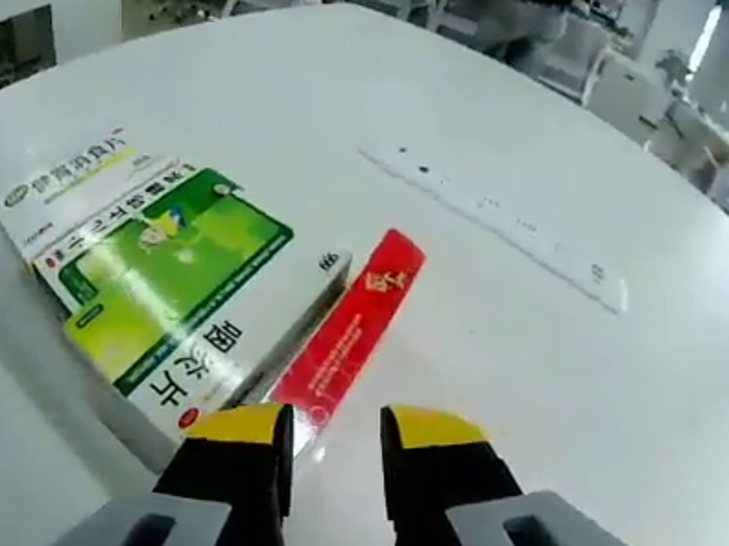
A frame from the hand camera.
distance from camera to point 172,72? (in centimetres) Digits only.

40.2

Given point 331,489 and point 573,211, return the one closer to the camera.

point 331,489

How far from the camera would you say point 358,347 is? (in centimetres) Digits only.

15.4

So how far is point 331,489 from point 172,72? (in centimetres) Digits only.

48.2

